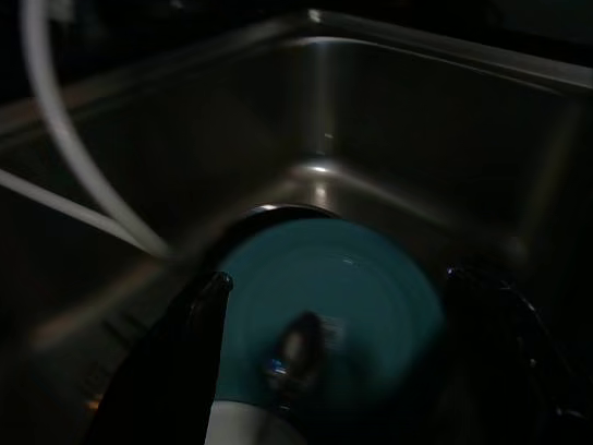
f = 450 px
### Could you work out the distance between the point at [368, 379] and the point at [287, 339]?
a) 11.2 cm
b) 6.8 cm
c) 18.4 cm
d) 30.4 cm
b) 6.8 cm

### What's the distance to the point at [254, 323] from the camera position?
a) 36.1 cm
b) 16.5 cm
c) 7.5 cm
a) 36.1 cm

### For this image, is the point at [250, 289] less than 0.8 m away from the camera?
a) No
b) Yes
b) Yes

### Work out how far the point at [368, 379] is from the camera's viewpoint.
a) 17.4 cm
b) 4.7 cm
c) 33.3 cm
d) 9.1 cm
c) 33.3 cm

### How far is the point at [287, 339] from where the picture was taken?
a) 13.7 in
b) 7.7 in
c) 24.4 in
a) 13.7 in

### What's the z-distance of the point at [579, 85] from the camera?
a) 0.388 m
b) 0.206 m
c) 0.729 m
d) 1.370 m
a) 0.388 m

